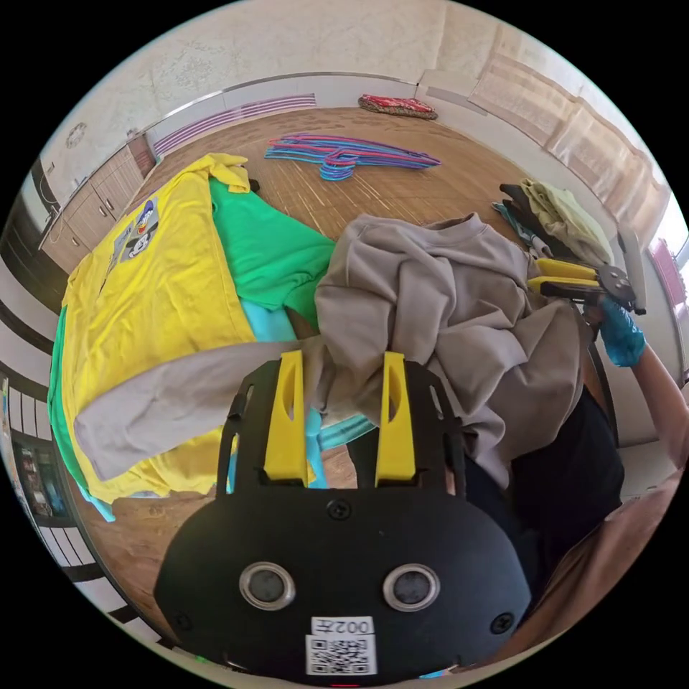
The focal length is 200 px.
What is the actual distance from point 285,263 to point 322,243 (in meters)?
0.066

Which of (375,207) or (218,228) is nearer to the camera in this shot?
(218,228)

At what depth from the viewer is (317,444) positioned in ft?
0.556

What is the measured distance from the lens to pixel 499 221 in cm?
35.3

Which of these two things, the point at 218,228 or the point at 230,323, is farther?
the point at 218,228

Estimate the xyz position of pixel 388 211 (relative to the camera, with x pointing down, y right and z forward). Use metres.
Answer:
(-0.249, 0.074, 0.311)

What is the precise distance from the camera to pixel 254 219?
256 millimetres

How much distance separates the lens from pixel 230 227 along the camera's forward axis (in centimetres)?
23.4

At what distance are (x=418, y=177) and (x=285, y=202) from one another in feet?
1.147

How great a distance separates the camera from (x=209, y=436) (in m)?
0.150

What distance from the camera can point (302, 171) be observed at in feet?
1.204

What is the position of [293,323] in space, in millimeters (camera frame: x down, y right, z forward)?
(-30, -61, 220)

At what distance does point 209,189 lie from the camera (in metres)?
0.232

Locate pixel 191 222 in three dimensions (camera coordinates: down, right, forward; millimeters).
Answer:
(-182, -223, 201)

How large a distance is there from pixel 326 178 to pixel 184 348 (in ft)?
1.391

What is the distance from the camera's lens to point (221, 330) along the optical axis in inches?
7.20

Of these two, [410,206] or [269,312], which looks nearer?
[269,312]

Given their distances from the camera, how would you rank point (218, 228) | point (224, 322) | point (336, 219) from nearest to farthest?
point (224, 322) → point (218, 228) → point (336, 219)

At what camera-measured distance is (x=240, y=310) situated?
0.193 metres

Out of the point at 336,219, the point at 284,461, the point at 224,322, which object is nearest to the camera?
the point at 284,461

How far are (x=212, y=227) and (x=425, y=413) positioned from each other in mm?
321

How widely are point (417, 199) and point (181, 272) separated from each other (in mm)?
440

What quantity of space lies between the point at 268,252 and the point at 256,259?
0.064 feet
